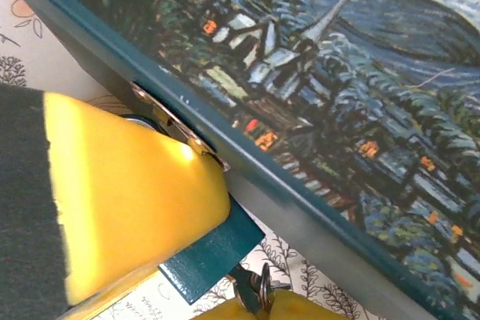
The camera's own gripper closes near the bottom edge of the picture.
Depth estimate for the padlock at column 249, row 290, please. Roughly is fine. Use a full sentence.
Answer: The distance between the lens and the padlock at column 249, row 290 is 9 cm.
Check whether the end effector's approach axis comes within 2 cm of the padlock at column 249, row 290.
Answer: yes
